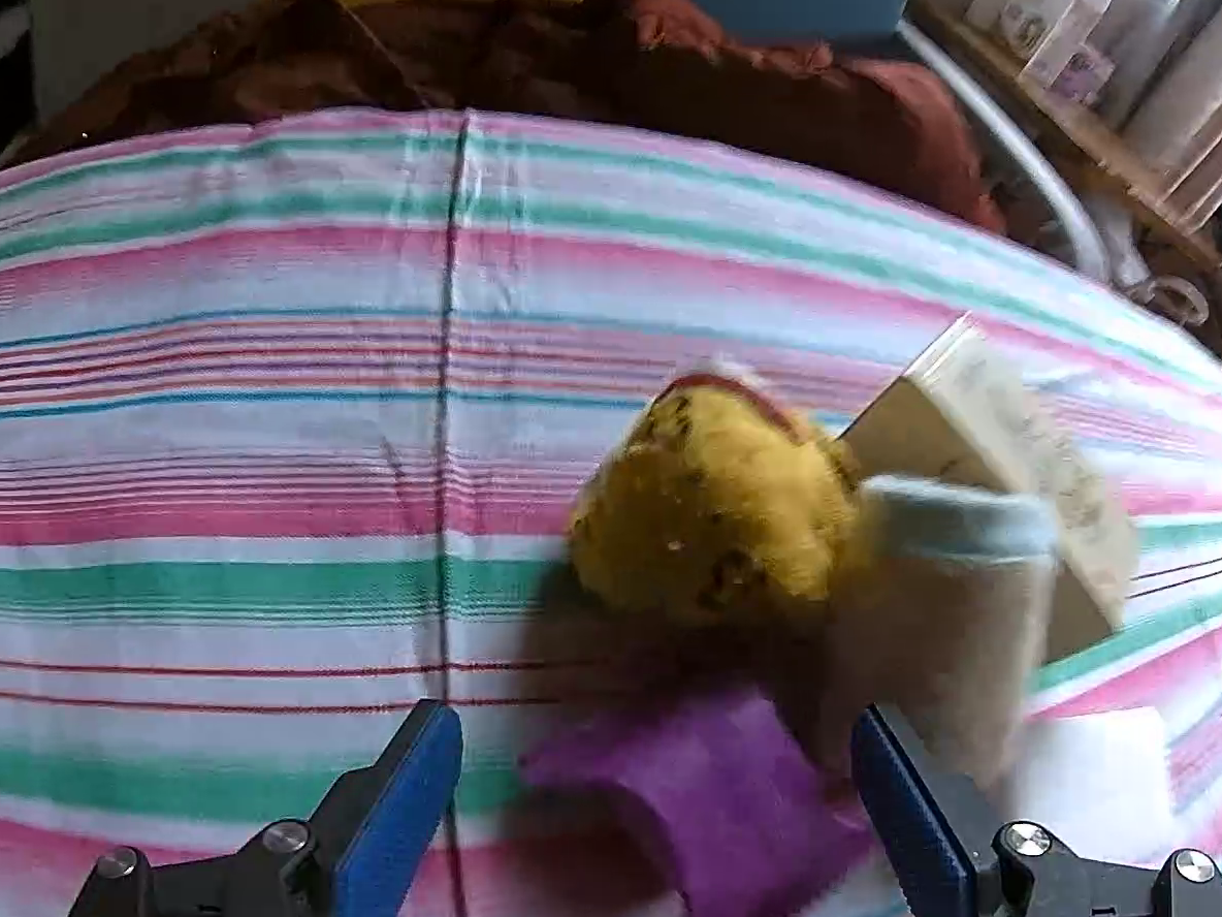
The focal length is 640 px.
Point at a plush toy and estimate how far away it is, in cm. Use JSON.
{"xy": [719, 510], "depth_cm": 11.5}
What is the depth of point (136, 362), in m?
0.13
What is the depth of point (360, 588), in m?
0.13
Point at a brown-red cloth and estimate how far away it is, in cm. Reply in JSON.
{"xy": [634, 54], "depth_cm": 37.4}
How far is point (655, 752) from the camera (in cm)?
11.1
